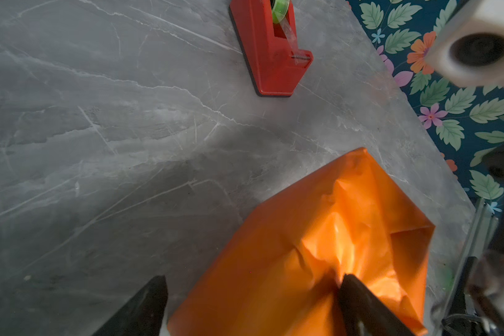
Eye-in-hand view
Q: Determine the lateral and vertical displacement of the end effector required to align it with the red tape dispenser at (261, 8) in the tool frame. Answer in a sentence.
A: The sideways and vertical offset from the gripper's axis to the red tape dispenser at (261, 8) is 1 cm right and 13 cm up.
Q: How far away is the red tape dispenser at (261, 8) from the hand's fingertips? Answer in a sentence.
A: The distance from the fingertips to the red tape dispenser is 26 cm.
